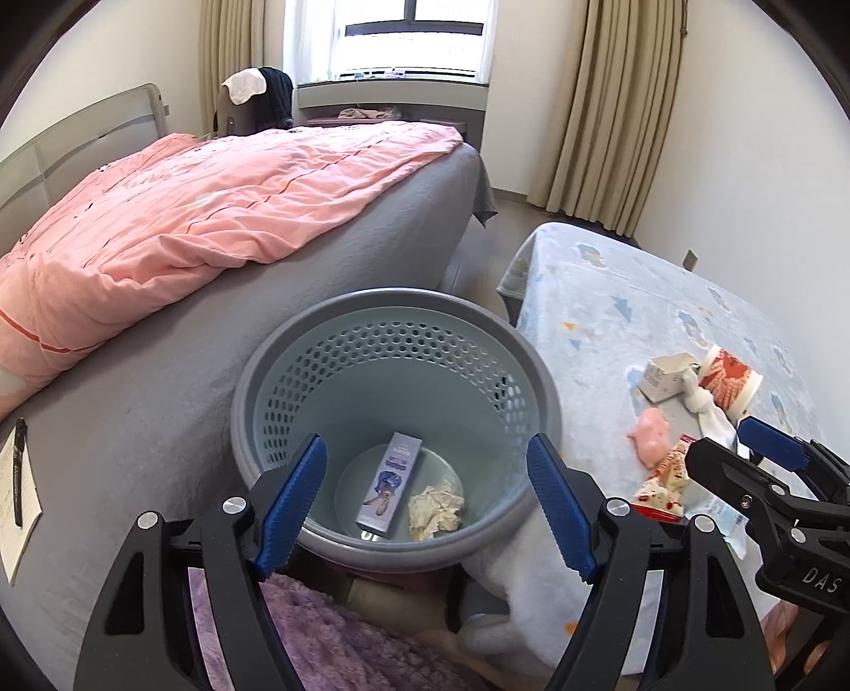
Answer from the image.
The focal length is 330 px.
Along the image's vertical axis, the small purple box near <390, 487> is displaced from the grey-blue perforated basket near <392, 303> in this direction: down.
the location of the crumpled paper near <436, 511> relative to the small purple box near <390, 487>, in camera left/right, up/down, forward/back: 6.1 cm right, 2.6 cm down and 2.0 cm back
